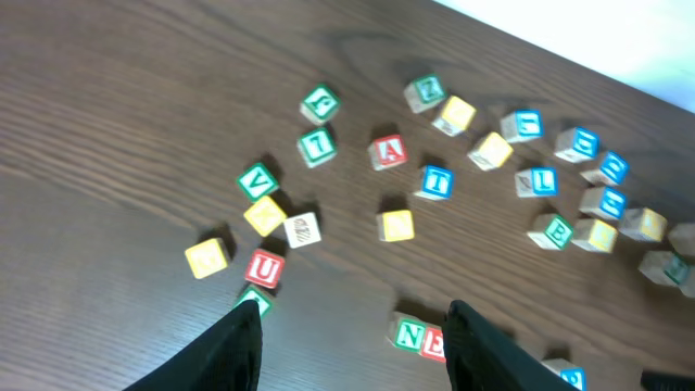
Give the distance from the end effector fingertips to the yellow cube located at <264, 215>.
26.6 centimetres

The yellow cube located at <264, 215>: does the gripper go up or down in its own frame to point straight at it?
down

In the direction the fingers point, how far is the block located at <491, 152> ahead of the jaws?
30.6 centimetres

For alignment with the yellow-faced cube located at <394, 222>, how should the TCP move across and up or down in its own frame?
right: 4.7 centimetres and down: 11.5 centimetres

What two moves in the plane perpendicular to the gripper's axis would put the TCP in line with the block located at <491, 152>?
right: 15.8 centimetres and down: 5.8 centimetres

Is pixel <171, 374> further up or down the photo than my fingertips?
down

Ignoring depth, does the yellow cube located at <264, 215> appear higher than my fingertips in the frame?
yes

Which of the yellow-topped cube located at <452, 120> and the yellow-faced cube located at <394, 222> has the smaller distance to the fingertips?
the yellow-faced cube

